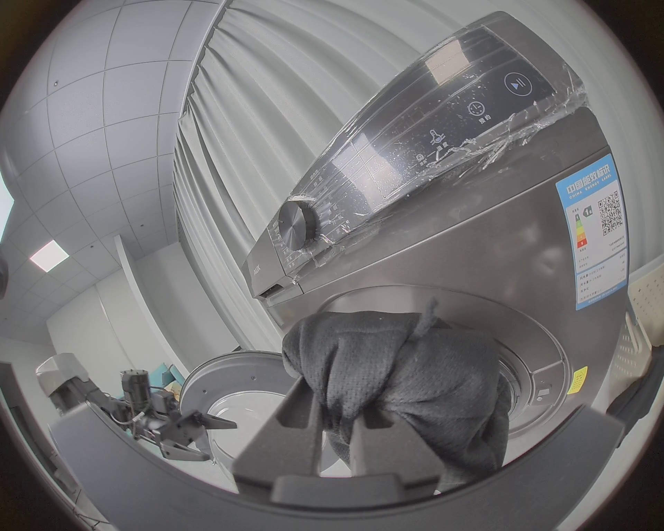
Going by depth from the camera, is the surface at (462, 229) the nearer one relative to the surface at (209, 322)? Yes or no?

yes

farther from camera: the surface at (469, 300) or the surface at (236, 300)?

the surface at (236, 300)

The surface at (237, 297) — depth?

about 1.54 m

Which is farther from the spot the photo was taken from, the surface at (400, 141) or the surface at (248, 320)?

the surface at (248, 320)

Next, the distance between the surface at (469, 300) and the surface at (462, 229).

about 0.07 m

